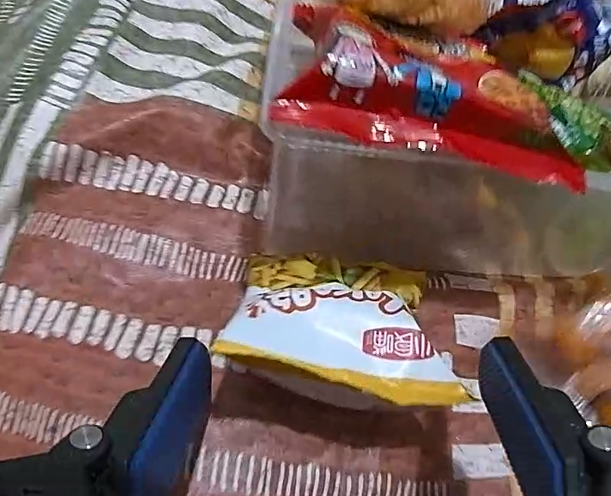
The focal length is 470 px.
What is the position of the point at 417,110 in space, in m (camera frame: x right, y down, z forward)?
(0.029, -0.036, 0.116)

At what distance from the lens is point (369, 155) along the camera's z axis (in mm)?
119

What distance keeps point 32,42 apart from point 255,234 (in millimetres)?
159

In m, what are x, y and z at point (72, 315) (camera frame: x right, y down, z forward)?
(-0.084, 0.025, 0.151)

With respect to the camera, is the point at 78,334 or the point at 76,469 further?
the point at 78,334

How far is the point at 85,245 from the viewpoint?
167 mm

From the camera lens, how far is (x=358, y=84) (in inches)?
4.45

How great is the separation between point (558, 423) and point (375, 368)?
49 millimetres

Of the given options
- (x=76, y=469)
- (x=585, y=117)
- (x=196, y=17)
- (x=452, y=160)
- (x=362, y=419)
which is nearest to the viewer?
(x=76, y=469)

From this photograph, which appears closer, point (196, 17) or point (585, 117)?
point (585, 117)

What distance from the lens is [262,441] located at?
0.437ft

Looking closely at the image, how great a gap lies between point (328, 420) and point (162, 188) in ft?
0.37

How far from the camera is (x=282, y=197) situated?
0.464 ft

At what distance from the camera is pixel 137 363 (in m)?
0.14

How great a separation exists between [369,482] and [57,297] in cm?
12.6

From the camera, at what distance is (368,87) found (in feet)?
0.37

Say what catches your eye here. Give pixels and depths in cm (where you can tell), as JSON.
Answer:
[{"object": "striped patchwork quilt", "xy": [104, 158], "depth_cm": 18.2}, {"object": "clear plastic bin", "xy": [421, 205]}, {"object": "red snack packet", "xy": [421, 98], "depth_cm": 11.4}]

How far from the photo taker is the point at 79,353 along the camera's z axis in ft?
0.47
